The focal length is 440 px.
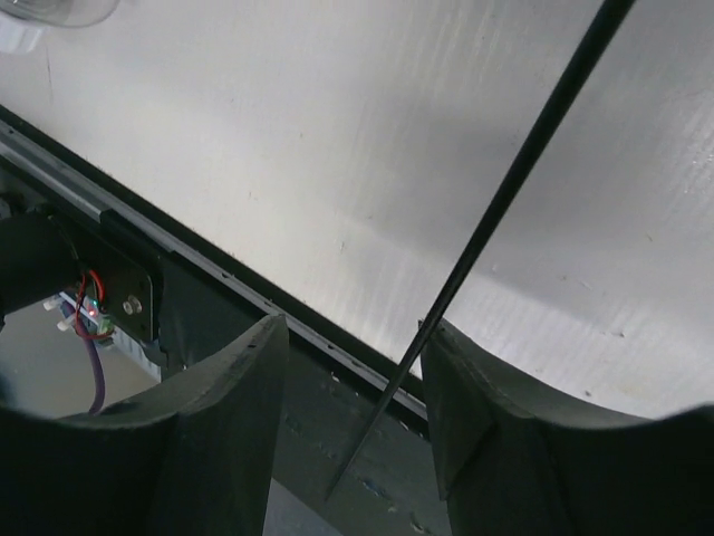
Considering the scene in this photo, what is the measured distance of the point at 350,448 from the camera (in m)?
0.258

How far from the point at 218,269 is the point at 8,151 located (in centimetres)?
21.4

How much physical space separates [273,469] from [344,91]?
26.3 cm

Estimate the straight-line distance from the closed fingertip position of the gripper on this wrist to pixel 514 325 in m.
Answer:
0.067

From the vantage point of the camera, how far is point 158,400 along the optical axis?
76 millimetres

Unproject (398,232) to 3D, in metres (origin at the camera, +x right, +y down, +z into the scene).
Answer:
(0.017, -0.017, 0.182)

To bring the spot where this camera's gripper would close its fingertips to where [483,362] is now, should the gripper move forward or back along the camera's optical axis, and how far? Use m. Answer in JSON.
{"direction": "back", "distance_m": 0.050}

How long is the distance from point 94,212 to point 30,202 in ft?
0.236

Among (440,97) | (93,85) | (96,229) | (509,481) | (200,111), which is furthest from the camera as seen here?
(96,229)

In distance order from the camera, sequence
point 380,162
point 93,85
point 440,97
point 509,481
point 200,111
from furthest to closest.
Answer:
point 93,85 → point 200,111 → point 380,162 → point 440,97 → point 509,481

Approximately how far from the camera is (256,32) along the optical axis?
180 mm

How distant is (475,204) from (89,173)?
26.5 cm

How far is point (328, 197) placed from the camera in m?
0.194

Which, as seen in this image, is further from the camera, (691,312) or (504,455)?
(691,312)

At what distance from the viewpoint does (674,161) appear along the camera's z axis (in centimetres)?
12.5

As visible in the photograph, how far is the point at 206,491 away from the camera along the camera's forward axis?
6.9 cm

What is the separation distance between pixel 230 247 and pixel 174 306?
85 millimetres

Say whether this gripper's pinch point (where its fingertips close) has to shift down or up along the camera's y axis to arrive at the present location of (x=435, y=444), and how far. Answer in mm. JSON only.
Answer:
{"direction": "down", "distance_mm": 31}

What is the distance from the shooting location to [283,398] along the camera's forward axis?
0.895ft

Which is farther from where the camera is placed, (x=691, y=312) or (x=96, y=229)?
(x=96, y=229)

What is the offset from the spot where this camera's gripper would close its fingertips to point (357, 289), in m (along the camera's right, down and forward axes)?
(0.001, -0.010, 0.057)

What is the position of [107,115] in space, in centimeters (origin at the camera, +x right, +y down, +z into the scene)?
(-14.6, -9.2, 25.1)

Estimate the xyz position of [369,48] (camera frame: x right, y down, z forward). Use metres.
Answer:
(0.004, -0.082, 0.158)

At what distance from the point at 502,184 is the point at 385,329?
8.8cm

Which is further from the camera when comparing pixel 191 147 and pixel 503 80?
pixel 191 147

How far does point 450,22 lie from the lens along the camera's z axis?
141 mm

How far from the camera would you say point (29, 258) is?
0.945 ft
